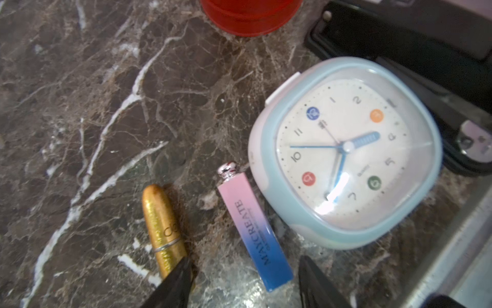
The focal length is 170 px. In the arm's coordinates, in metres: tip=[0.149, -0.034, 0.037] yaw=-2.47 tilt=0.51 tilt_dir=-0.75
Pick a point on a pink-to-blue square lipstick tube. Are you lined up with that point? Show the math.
Pink-to-blue square lipstick tube: pixel (252, 223)
Going straight down, the gripper lands at: (247, 240)
Offset right in the image ≈ 0.002 m
Offset up in the image ≈ 0.010 m
Image right, in the arm's axes = (cos(yaw), sin(yaw)) = (cos(-2.47), sin(-2.47)) = (-0.783, -0.622)
Image up, in the arm's axes = (-sin(yaw), cos(yaw)) = (0.622, -0.783)
Move = offset right × image right + offset up × image up = 0.002 × (-0.783, -0.622) + 0.010 × (0.622, -0.783) = (0.005, -0.009) m
Target = tip + move = (0.149, -0.034) + (0.005, -0.009) = (0.154, -0.043) m
Distance to move = √(0.005² + (-0.009)²) = 0.010 m
Lined up (within 0.02 m)? 0.010 < 0.02, so yes
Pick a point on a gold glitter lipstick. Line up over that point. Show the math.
Gold glitter lipstick: pixel (164, 233)
Going straight down, the gripper lands at: (247, 240)
Offset right in the image ≈ -0.057 m
Offset up in the image ≈ 0.001 m
Image right, in the arm's axes = (cos(yaw), sin(yaw)) = (cos(-2.47), sin(-2.47)) = (-0.783, -0.622)
Image up, in the arm's axes = (-sin(yaw), cos(yaw)) = (0.622, -0.783)
Move = offset right × image right + offset up × image up = -0.057 × (-0.783, -0.622) + 0.001 × (0.622, -0.783) = (0.045, 0.035) m
Target = tip + move = (0.149, -0.034) + (0.045, 0.035) = (0.194, 0.001) m
Distance to move = √(0.045² + 0.035²) = 0.057 m
Already lined up (within 0.02 m)? 0.057 ≥ 0.02, so no
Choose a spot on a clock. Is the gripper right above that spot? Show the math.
Clock: pixel (346, 148)
Going straight down, the gripper lands at: (247, 240)
Offset right in the image ≈ 0.056 m
Offset up in the image ≈ 0.054 m
Image right, in the arm's axes = (cos(yaw), sin(yaw)) = (cos(-2.47), sin(-2.47)) = (-0.783, -0.622)
Image up, in the arm's axes = (-sin(yaw), cos(yaw)) = (0.622, -0.783)
Move = offset right × image right + offset up × image up = 0.056 × (-0.783, -0.622) + 0.054 × (0.622, -0.783) = (-0.010, -0.077) m
Target = tip + move = (0.149, -0.034) + (-0.010, -0.077) = (0.139, -0.111) m
Distance to move = √((-0.010)² + (-0.077)²) = 0.078 m
Lined up (within 0.02 m)? 0.078 ≥ 0.02, so no
